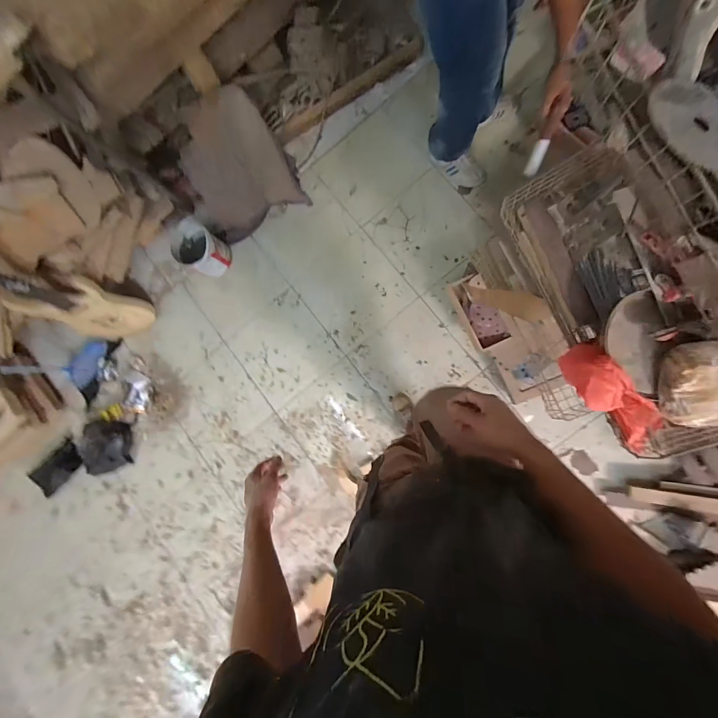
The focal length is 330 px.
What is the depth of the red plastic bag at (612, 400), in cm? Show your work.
Endpoints: (568, 349), (650, 438)
Physical size ≈ 19.9 cm
Size in pixels = √((650 - 568)² + (438 - 349)²) = 121 px
Distance = focal length · physical size / size in pixels = 330 · 19.9 / 121 = 54.3 cm
